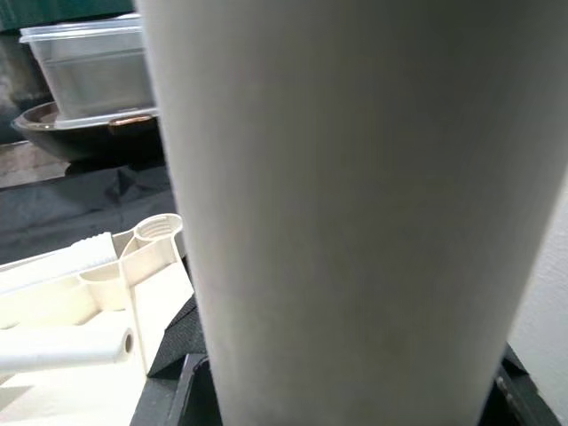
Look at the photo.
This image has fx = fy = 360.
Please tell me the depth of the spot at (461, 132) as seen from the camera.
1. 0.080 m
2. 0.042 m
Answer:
2.
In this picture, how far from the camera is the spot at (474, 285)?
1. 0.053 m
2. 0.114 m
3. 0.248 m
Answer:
1.
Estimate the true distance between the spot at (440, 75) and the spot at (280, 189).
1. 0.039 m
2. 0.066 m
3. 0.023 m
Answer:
3.
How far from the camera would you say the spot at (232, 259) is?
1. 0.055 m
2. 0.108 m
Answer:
1.
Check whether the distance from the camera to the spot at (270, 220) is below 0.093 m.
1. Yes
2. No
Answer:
1.
